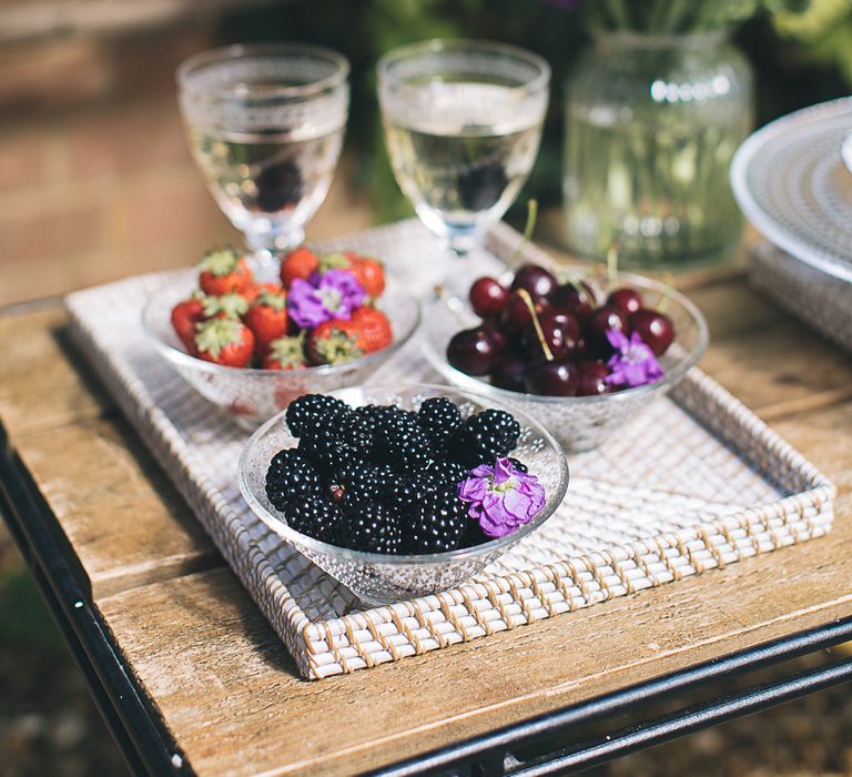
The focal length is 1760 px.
Input: Determine whether the bowl of blackberries @ x=401, y=485 is located at a distance greater than 1000 mm from the camera. Return JSON.
Output: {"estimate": false}
Input: Range to the woven rattan tray? Measure in millimetres. Return JSON.
Output: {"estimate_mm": 694}
Input: Find out if the glass jar is farther than 400 mm from the camera
Return JSON.
Output: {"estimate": true}
Input: How far is pixel x=357, y=544 from me, looking through this camera? Measure in millimetres. Return JSON.
Output: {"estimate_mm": 656}
Input: Which lies at the greater depth: the bowl of cherries @ x=566, y=346 or pixel x=367, y=619? Return JSON.
Output: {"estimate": "bowl of cherries @ x=566, y=346"}
Input: What's the 3D distance the bowl of blackberries @ x=401, y=485 to the bowl of cherries @ x=566, y=346? Measure in millimetres. Return JSON.
Output: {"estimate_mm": 141}
Input: What depth does the camera see the wine glass @ x=266, y=134 at? Measure in millimetres. Return JSON.
Output: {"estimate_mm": 881}
